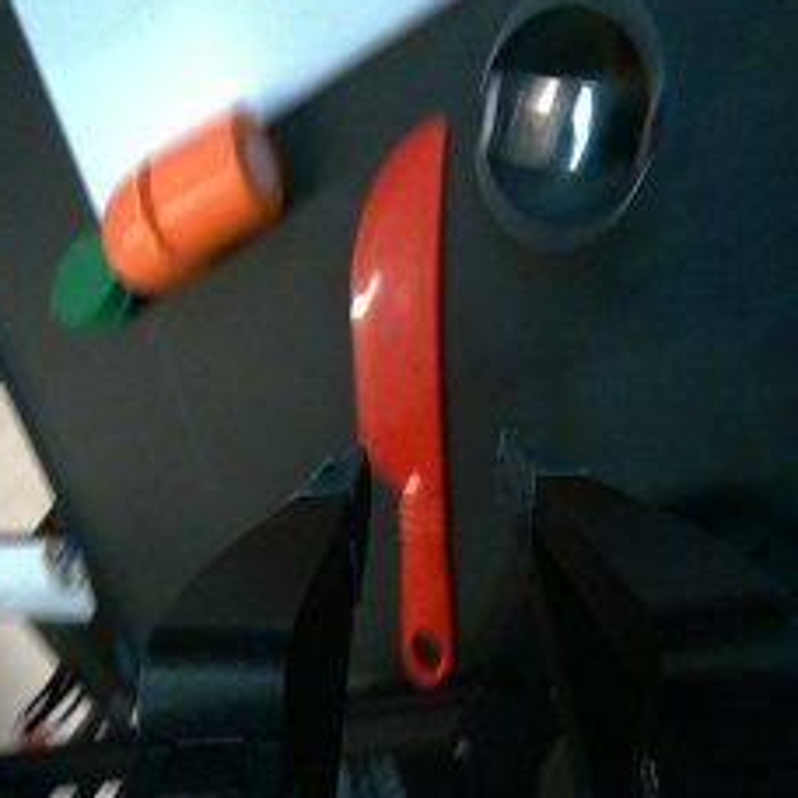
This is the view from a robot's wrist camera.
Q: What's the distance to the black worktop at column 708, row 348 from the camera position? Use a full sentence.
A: In this image, the depth of the black worktop at column 708, row 348 is roughly 20.3 cm.
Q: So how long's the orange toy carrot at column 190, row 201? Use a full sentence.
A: The span of the orange toy carrot at column 190, row 201 along its longest direction is 7.6 cm.
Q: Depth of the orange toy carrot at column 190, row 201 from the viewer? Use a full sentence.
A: The range from the camera to the orange toy carrot at column 190, row 201 is 20.3 cm.
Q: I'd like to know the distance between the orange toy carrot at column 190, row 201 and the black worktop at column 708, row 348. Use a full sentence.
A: The Euclidean distance from the orange toy carrot at column 190, row 201 to the black worktop at column 708, row 348 measures 19.8 cm.
